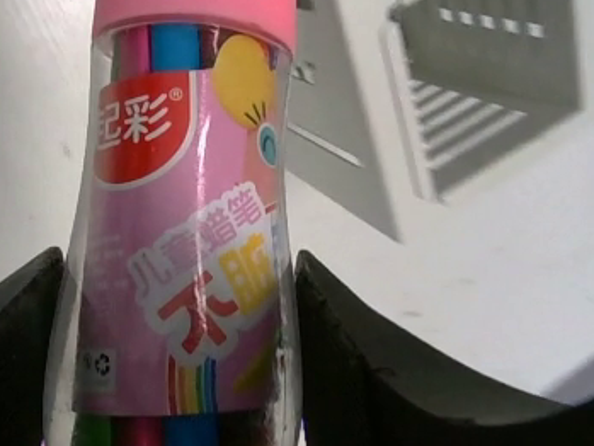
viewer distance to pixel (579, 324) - 582 millimetres
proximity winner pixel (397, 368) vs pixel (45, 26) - pixel (397, 368)
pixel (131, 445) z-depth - 106 millimetres
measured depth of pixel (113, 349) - 109 millimetres
